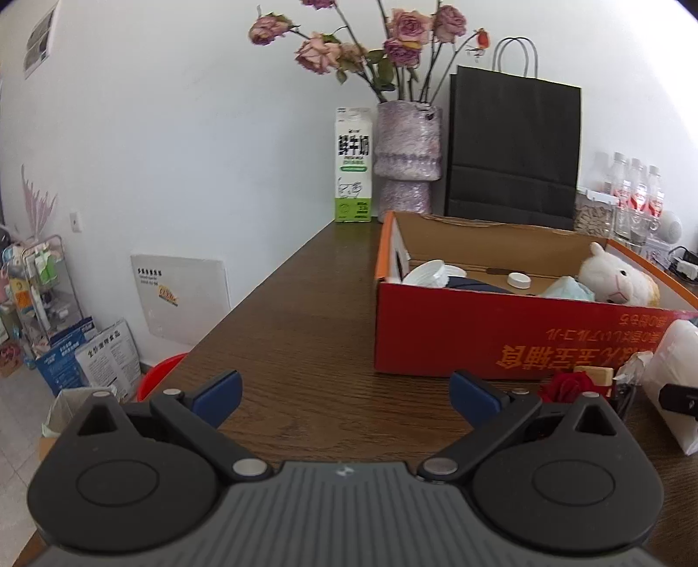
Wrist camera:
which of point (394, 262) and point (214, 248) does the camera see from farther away Point (214, 248).
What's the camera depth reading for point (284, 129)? 69.1 cm.
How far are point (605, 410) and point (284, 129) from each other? 78.2 cm.
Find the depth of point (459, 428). 17.9 cm.
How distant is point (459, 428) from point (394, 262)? 14.7 cm.
